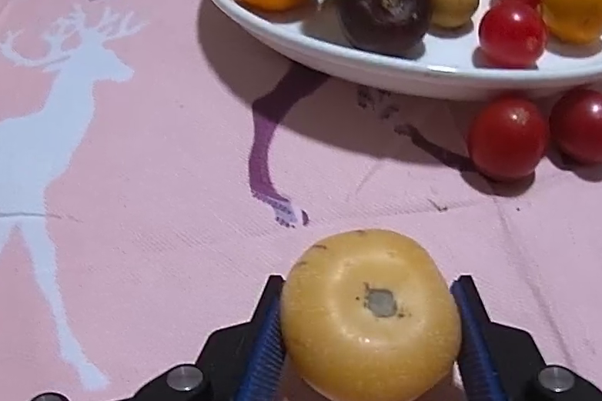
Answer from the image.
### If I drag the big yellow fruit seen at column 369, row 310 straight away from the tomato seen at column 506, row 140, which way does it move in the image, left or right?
left

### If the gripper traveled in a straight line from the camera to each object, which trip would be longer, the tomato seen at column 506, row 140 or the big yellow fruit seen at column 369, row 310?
the tomato

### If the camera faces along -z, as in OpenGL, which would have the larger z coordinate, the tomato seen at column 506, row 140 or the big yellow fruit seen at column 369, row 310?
the big yellow fruit

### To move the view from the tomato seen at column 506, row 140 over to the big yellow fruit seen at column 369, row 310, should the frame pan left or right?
left

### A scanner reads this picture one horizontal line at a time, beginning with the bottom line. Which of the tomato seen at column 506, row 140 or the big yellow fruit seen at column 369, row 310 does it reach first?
the big yellow fruit

